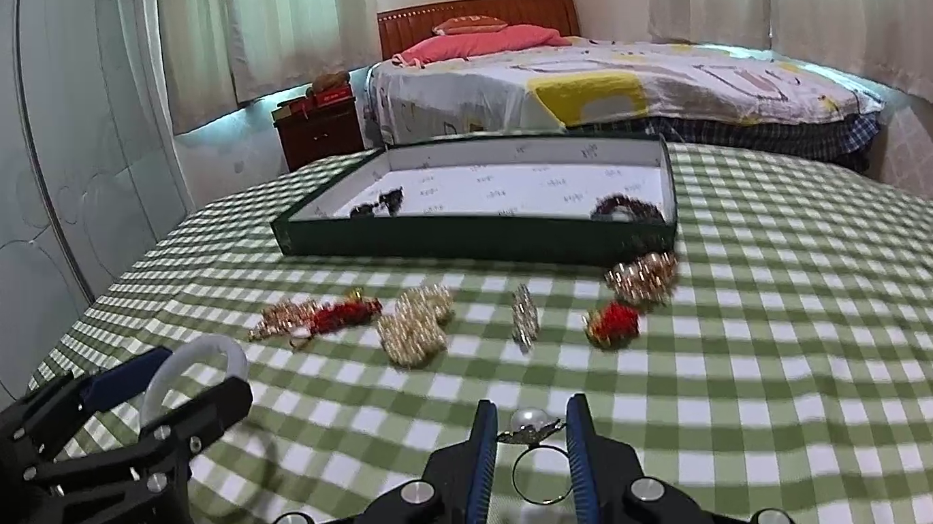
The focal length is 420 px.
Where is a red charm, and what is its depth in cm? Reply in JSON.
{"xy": [612, 326], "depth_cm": 20.1}
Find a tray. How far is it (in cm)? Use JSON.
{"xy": [483, 197], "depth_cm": 37.3}
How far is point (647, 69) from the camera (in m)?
0.752
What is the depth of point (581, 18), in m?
2.415
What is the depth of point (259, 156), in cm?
206.3
